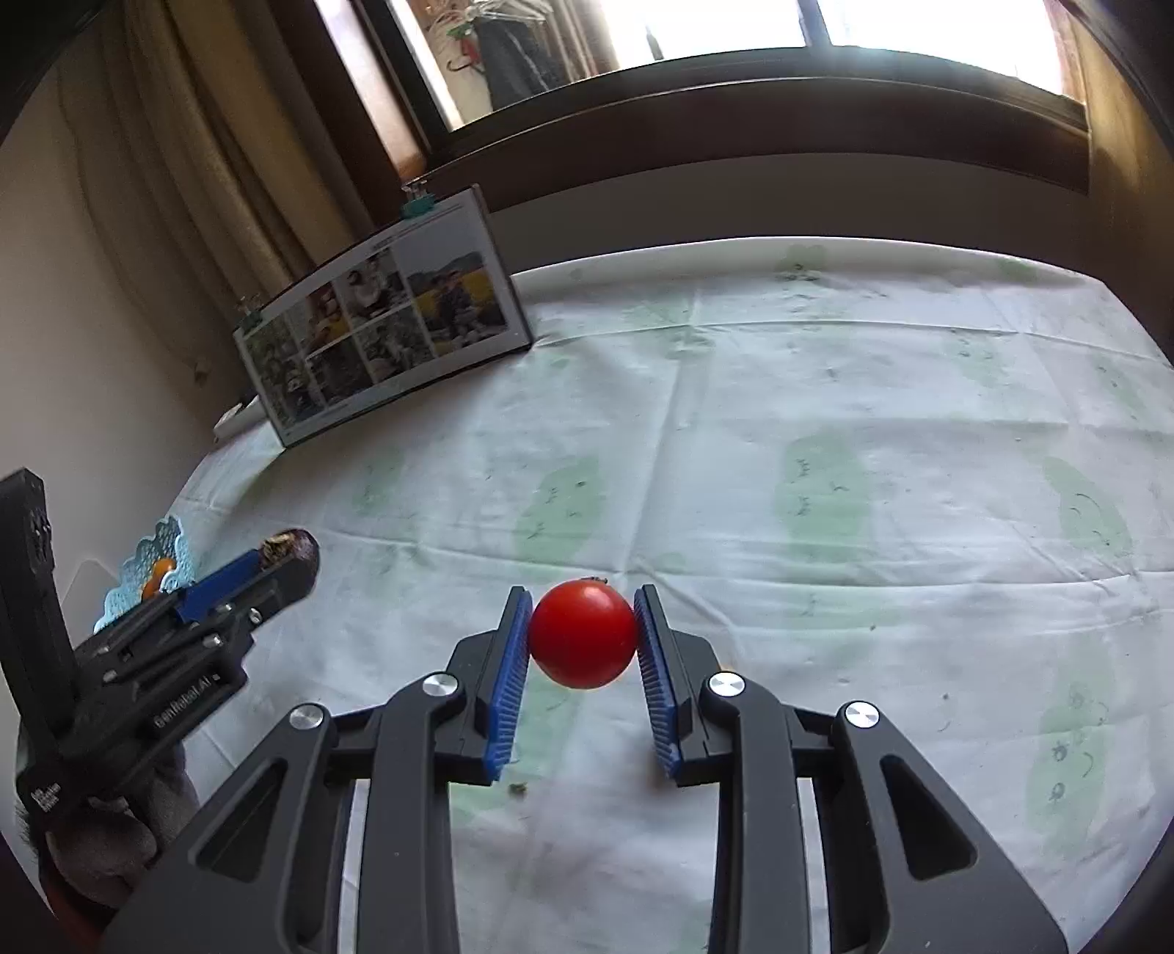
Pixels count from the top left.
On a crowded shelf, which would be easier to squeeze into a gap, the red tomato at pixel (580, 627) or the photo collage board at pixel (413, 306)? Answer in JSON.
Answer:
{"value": "the red tomato"}
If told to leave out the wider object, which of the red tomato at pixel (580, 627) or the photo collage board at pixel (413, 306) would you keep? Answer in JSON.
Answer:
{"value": "the red tomato"}
